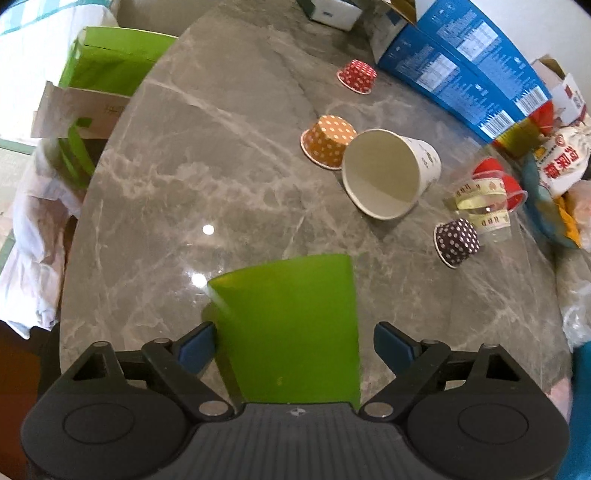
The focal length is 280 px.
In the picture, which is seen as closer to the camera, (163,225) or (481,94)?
(163,225)

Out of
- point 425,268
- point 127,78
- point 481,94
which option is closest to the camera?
point 425,268

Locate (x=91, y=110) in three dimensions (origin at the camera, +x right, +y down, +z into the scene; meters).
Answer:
(-0.275, -0.182, 0.274)

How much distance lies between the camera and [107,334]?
0.419ft

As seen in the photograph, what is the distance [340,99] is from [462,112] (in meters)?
0.309

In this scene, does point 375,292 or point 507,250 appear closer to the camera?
point 375,292

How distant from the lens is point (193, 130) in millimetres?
204

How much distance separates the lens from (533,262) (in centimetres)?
36.4

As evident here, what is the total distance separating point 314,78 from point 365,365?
12.14 inches

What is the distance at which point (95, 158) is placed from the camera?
341 millimetres

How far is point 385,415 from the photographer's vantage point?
0.053 metres

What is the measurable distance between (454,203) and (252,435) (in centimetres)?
32.0

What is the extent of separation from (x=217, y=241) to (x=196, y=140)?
3.46 inches

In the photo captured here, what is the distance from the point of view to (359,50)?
0.397m

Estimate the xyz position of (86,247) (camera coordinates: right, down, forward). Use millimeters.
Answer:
(-132, 2, 141)

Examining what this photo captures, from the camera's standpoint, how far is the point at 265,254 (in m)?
0.185

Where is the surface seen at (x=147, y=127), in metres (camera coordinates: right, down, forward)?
(-0.119, -0.092, 0.190)

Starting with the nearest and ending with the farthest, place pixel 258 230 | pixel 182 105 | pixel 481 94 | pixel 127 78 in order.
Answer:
1. pixel 258 230
2. pixel 182 105
3. pixel 127 78
4. pixel 481 94

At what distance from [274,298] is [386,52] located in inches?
17.38

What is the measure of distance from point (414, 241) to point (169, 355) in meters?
0.226

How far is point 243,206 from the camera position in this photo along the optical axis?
0.193 metres

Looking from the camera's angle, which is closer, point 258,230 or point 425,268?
point 258,230

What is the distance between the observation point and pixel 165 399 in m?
0.056
